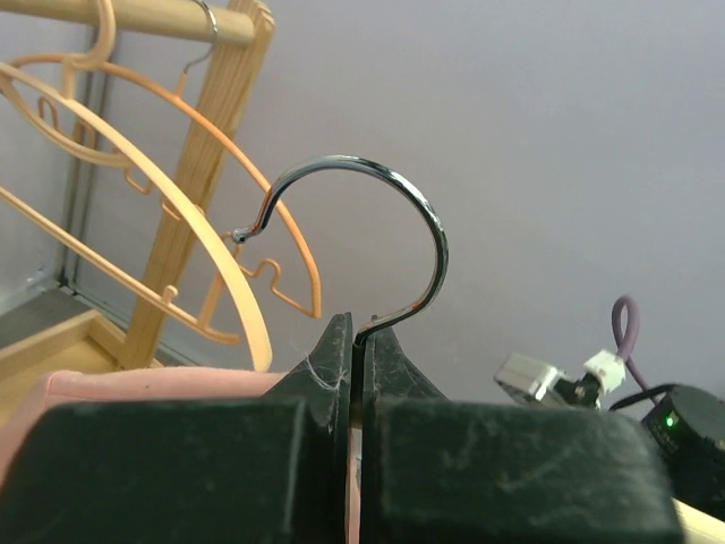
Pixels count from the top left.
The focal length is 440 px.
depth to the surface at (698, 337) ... 23.7 inches
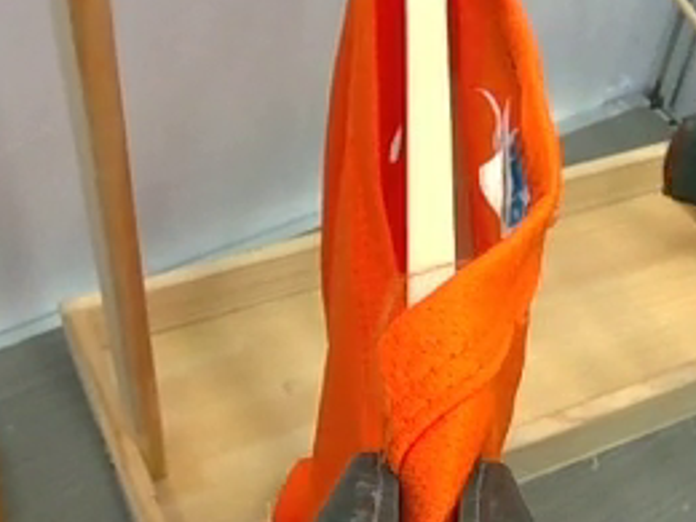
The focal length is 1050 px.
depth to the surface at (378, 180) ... 6.8 inches
